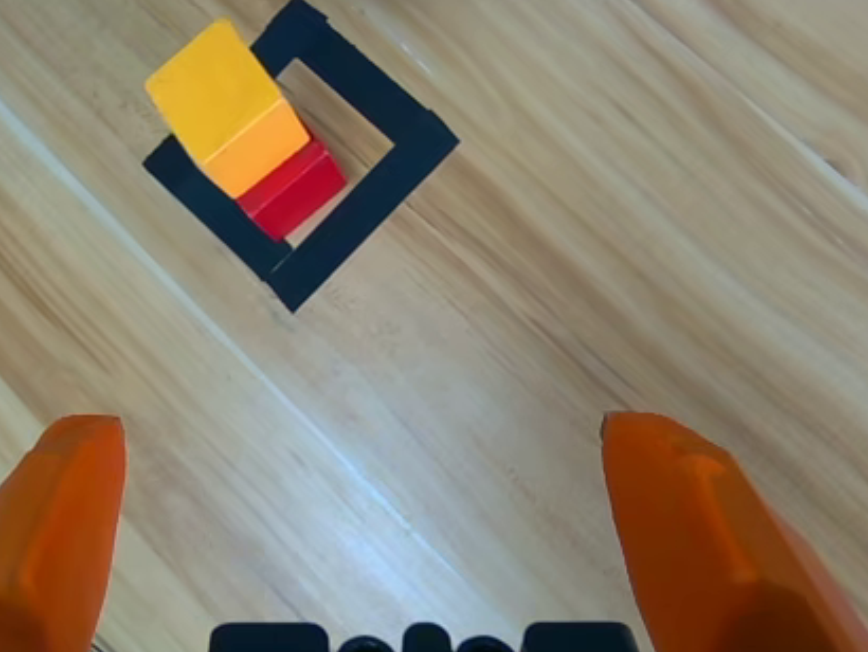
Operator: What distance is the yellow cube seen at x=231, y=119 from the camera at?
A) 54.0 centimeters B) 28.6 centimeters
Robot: B)
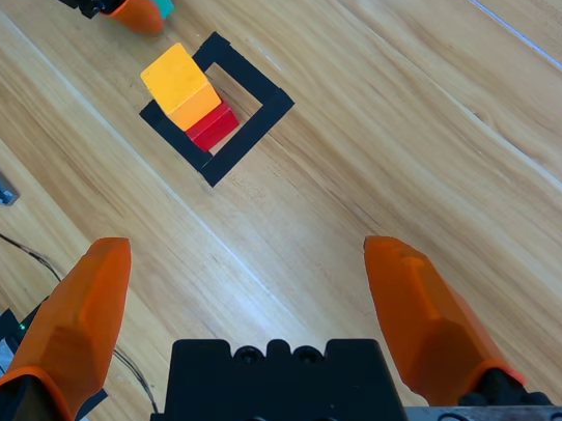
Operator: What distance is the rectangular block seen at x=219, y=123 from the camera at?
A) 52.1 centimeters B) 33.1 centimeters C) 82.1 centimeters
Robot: B)
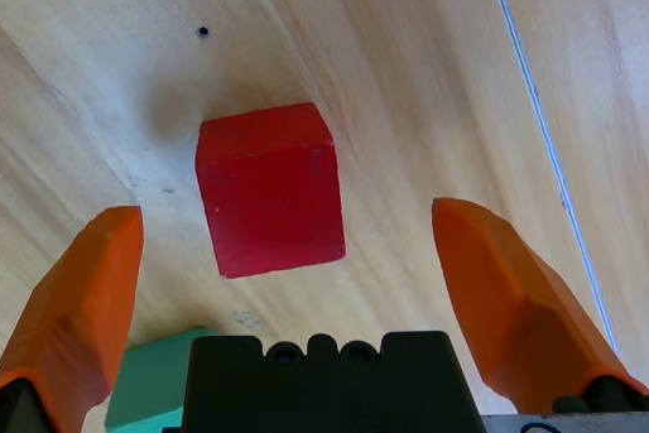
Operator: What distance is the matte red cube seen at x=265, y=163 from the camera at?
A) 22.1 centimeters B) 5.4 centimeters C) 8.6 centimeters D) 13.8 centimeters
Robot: D)
